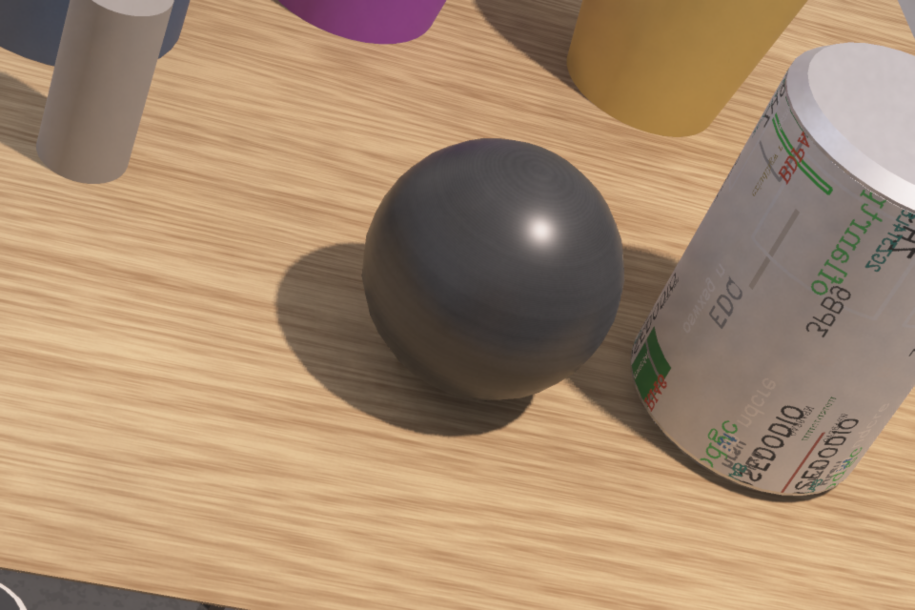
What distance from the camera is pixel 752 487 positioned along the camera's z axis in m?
0.485

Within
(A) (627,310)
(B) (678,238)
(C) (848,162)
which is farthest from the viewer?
(B) (678,238)

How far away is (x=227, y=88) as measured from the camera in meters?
0.546

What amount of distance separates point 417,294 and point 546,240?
3.5cm

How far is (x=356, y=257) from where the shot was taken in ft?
1.662

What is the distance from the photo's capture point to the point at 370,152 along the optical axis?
0.547 m

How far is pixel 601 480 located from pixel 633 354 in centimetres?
5.0

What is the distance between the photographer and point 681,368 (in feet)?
1.575

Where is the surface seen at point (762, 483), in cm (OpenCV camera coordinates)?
(8.5, 5.0, 48.4)

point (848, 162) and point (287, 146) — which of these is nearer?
point (848, 162)

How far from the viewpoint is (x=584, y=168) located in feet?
1.907

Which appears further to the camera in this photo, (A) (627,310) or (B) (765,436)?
(A) (627,310)

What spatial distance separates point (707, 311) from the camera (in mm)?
469

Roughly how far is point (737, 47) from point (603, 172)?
0.061m

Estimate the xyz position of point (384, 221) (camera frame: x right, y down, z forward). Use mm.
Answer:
(-19, -22, 450)

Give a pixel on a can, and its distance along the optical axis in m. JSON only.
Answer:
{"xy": [797, 284], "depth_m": 0.445}

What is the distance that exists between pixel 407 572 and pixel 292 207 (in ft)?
0.440

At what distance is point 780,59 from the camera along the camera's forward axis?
0.684 m
